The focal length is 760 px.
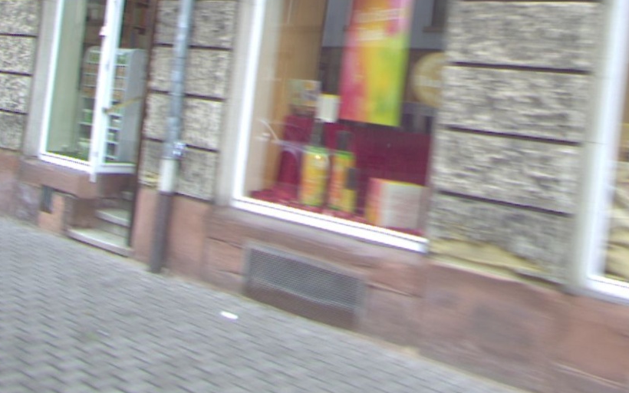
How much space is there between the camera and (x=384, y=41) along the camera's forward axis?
5.49 meters

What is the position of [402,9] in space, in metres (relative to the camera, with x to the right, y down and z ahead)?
(0.63, -1.27, 5.26)

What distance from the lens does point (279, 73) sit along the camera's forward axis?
643 centimetres

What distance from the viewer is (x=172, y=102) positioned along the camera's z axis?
6121 millimetres

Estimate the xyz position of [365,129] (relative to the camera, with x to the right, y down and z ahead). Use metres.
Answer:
(0.42, -0.52, 6.04)

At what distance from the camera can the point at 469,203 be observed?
14.8ft

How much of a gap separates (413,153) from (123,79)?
3.46m

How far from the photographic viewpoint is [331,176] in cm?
612

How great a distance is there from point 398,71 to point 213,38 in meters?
1.58

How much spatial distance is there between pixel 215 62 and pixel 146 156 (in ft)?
3.56

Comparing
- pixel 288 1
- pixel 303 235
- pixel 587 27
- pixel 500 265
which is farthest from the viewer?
pixel 288 1

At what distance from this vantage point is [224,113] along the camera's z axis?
599 centimetres

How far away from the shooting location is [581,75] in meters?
4.03

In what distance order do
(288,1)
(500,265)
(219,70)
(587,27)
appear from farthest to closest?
(288,1)
(219,70)
(500,265)
(587,27)

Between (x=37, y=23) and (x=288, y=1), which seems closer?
(x=288, y=1)

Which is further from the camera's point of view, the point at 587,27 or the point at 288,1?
the point at 288,1

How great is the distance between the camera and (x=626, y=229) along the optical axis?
163 inches

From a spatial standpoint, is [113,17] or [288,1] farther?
[113,17]

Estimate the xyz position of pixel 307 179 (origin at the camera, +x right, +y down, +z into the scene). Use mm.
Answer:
(-47, -126, 5986)

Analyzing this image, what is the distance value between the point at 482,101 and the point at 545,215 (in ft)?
2.44

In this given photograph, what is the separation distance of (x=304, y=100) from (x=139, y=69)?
2237 mm

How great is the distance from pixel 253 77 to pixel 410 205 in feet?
5.54

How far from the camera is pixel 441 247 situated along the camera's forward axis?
4.63m
